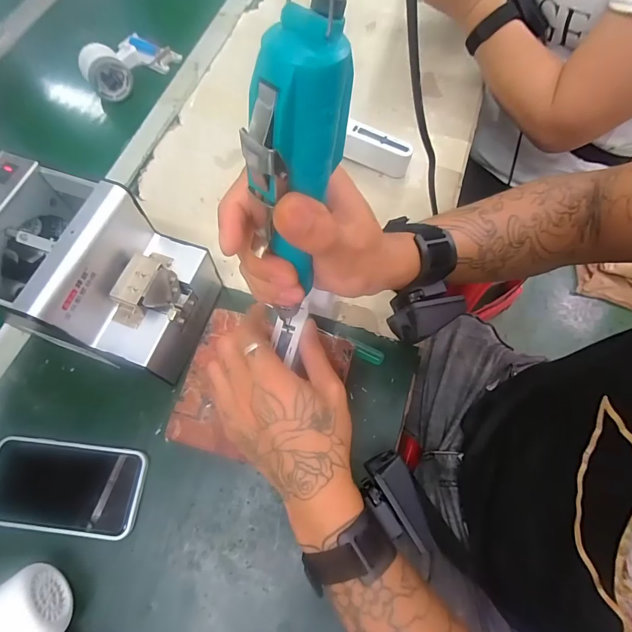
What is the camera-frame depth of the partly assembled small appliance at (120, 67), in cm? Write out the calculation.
Opposite edges: (98, 96), (173, 50)
Physical size parallel to the image plane ≈ 13.2 cm
Apparent size = √((173 - 98)² + (96 - 50)²) = 88 px
Focal length ≈ 370 px
Distance = focal length · physical size / apparent size = 370 · 13.2 / 88 = 55.5 cm
